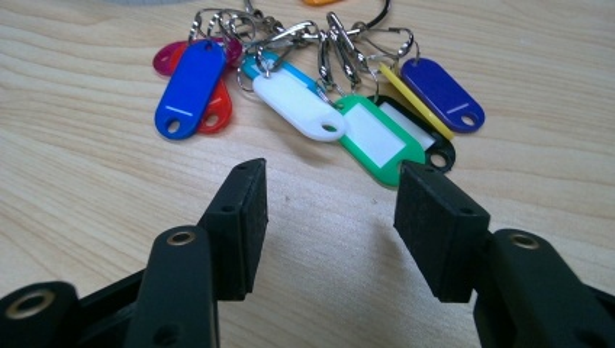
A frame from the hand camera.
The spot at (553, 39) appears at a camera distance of 0.169 m.
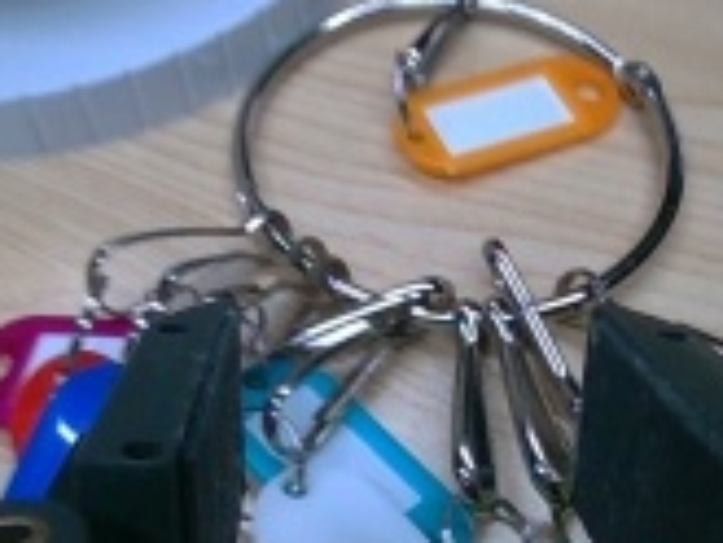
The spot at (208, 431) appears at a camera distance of 0.083 m.
